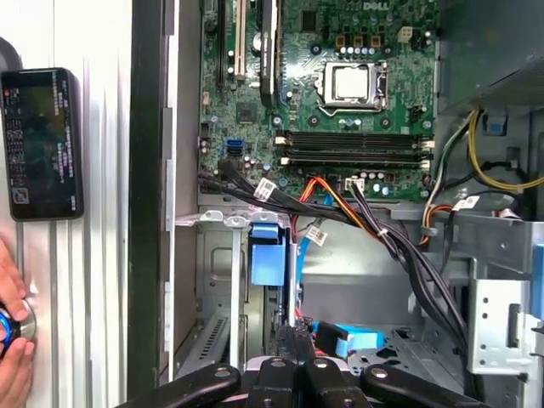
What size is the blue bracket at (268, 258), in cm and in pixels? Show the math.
True span ≈ 4.0 cm
Opposite edges: (268, 223), (268, 285)
Apparent span = 285 − 223 = 62 px
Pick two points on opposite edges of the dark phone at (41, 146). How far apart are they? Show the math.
True span ≈ 16.3 cm
Opposite edges: (36, 70), (47, 219)
Apparent span = √((47 − 36)² + (219 − 70)²) = 149 px
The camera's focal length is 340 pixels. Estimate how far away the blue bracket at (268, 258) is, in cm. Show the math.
Distance = focal length × true span ÷ apparent span = 340 × 4.0 ÷ 62 = 21.9 cm
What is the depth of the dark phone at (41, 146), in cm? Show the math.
Distance = focal length × true span ÷ apparent span = 340 × 16.3 ÷ 149 = 37.2 cm
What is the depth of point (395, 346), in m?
0.34
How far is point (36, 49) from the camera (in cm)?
37.4
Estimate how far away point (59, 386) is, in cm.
39.0
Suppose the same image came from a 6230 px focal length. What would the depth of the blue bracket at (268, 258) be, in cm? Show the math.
Distance = focal length × true span ÷ apparent span = 6230 × 4.0 ÷ 62 = 401.9 cm
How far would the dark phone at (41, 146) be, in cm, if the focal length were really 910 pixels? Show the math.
Distance = focal length × true span ÷ apparent span = 910 × 16.3 ÷ 149 = 99.6 cm
